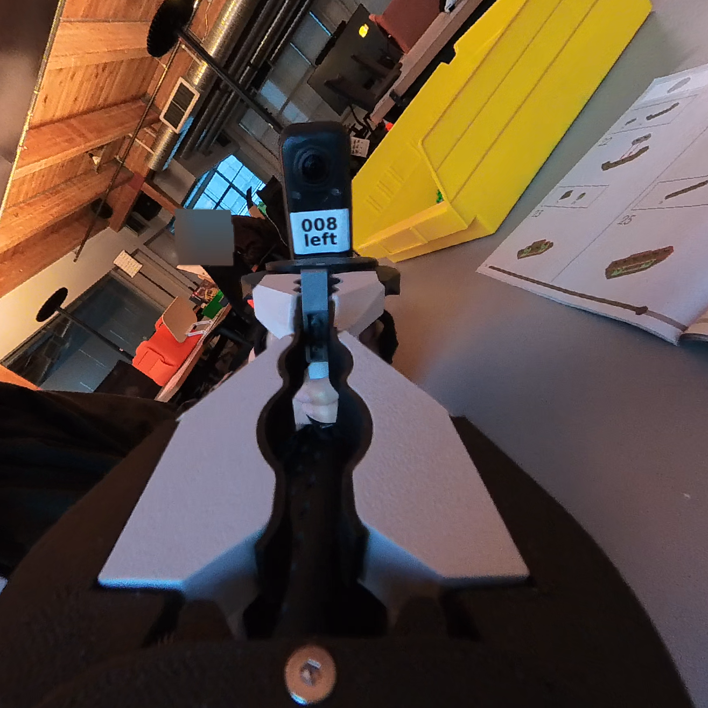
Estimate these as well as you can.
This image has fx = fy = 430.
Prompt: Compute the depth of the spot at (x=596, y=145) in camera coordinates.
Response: Maybe 34.9 cm.

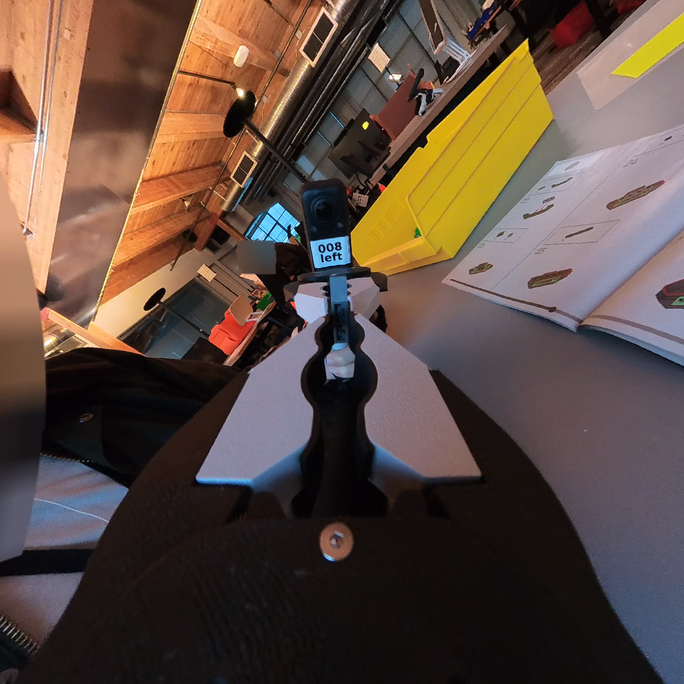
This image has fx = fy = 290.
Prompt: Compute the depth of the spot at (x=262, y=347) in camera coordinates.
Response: Maybe 324.4 cm.

